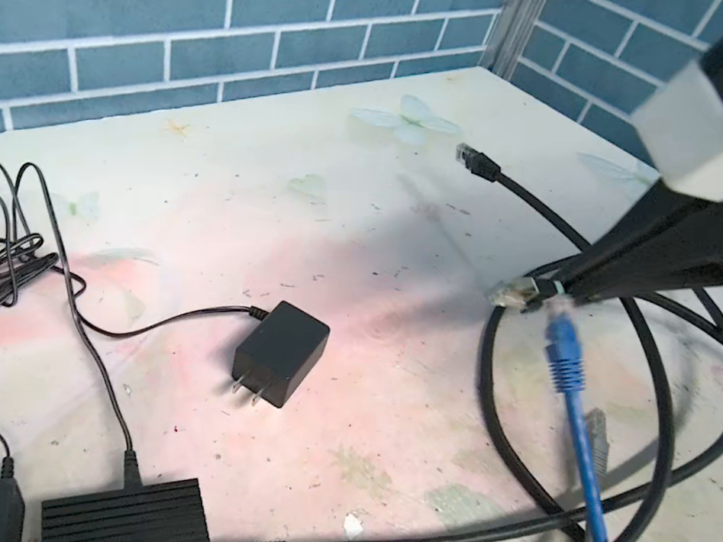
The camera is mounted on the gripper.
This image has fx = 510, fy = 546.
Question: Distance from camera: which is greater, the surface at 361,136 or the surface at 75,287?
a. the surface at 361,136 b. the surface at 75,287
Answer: a

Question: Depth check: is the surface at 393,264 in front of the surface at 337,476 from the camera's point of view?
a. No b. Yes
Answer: a

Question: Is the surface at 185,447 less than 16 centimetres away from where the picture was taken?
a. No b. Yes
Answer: a

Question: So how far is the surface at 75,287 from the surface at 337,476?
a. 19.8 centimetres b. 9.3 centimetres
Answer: a

